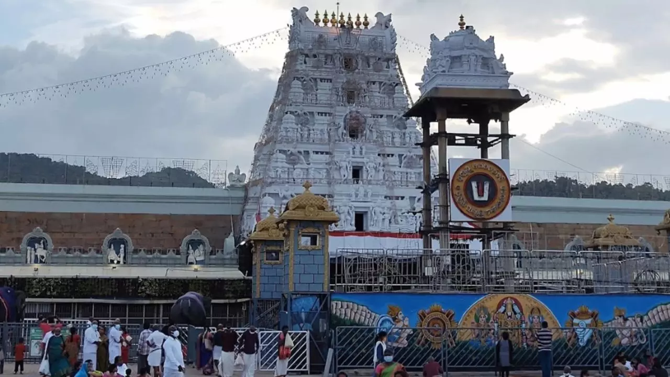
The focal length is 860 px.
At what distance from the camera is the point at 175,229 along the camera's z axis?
50469 millimetres

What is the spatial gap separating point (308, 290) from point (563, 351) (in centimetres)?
645

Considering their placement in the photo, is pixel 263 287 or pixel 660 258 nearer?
pixel 660 258

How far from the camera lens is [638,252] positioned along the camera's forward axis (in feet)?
81.6

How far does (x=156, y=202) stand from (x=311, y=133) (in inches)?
398

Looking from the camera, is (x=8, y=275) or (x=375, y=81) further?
(x=375, y=81)

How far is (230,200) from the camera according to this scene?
2044 inches

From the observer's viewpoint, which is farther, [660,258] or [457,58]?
[457,58]

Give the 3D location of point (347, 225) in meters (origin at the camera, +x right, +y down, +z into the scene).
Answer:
(0.71, 2.04, 47.44)

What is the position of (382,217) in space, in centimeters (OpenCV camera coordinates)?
(268, 163, 4803)

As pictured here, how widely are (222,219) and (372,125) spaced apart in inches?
417

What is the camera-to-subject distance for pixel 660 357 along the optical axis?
20891 mm

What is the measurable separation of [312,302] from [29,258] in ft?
96.8

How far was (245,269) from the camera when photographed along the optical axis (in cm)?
4678

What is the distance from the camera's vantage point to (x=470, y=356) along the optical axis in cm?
2091

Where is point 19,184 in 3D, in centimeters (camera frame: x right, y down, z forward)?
(-1826, -23, 4956)

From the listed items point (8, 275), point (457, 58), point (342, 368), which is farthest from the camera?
point (8, 275)

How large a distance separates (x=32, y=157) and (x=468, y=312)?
58.5 metres

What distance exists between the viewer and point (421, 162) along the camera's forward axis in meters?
51.2

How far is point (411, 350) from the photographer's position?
67.8 feet

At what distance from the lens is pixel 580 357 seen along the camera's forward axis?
21078 millimetres

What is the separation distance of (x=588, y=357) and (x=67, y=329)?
1314 centimetres

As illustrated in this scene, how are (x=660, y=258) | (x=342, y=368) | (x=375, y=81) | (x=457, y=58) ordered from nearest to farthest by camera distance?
(x=342, y=368) → (x=660, y=258) → (x=457, y=58) → (x=375, y=81)
